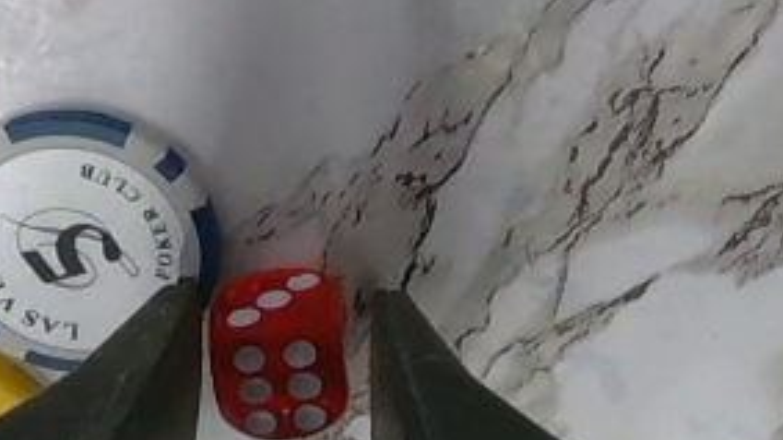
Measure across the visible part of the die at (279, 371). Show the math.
True size ≈ 2.3 cm
Endpoints: (279, 269), (279, 438)
Size in the image = 438 - 269 = 169 px
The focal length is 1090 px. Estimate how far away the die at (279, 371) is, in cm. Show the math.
Distance = focal length × true size / size in the image = 1090 × 2.3 / 169 = 14.8 cm
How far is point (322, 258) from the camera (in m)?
0.154
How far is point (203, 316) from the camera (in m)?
0.129
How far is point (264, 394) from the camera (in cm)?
14.6
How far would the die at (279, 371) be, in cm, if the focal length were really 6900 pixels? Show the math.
Distance = focal length × true size / size in the image = 6900 × 2.3 / 169 = 93.9 cm
